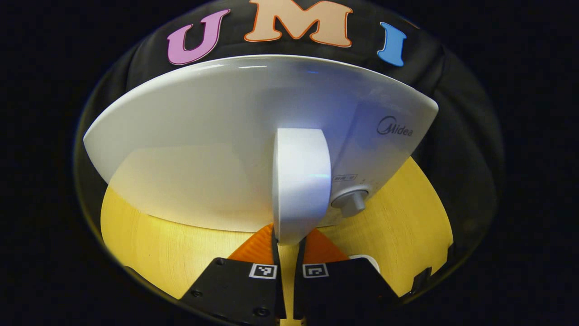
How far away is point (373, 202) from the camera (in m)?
0.26

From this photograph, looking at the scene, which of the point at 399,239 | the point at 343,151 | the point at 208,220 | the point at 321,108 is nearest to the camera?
the point at 321,108

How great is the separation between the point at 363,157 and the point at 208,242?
253mm

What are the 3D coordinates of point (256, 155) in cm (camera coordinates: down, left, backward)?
(-0.7, 1.9, -8.0)

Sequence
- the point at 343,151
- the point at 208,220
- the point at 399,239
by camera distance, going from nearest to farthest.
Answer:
the point at 343,151
the point at 208,220
the point at 399,239

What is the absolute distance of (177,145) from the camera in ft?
0.22

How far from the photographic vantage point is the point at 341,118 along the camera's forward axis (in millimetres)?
66

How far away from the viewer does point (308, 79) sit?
5.0 cm

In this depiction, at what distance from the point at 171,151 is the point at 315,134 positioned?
0.09m

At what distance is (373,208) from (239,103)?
0.31 m

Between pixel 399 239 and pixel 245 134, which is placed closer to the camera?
pixel 245 134

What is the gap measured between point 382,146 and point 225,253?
25.1 centimetres

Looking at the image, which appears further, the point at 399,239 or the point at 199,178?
the point at 399,239

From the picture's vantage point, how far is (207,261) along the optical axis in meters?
0.15

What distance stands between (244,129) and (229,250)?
0.21 meters

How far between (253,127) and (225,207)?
0.10 metres

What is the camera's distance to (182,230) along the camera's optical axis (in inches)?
7.16

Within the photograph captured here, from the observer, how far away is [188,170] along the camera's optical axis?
3.33 inches

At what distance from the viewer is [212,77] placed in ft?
0.14

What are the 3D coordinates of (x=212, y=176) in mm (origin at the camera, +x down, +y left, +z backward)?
(8, 54, -91)

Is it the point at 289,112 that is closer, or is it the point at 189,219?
the point at 289,112

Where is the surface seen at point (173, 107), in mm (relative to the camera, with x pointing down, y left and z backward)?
(-34, 59, -50)

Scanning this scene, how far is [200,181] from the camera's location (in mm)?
95
